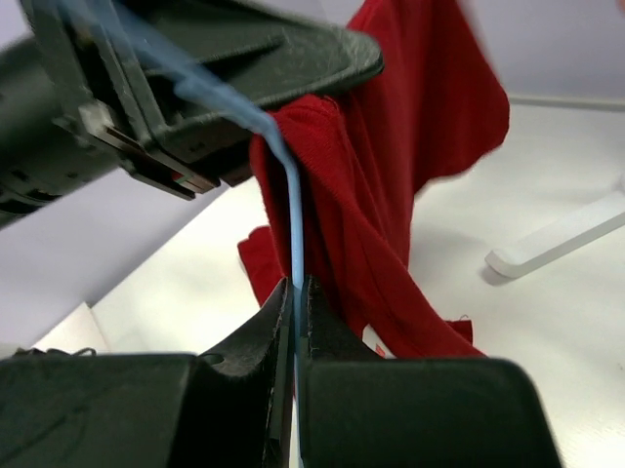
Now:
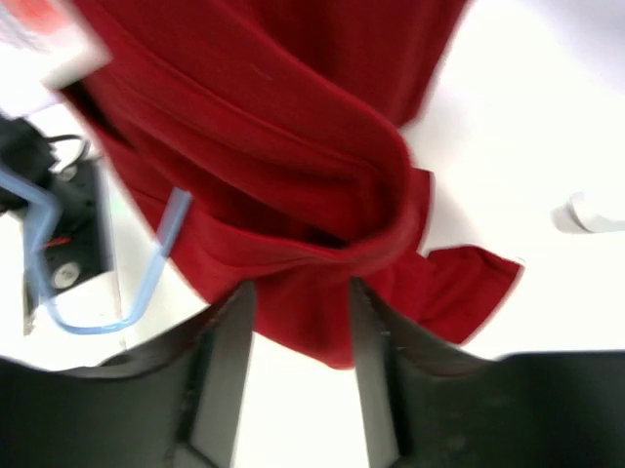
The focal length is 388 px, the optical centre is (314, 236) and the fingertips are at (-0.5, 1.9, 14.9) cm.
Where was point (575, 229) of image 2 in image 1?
[501, 280]
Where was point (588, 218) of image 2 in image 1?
[504, 270]
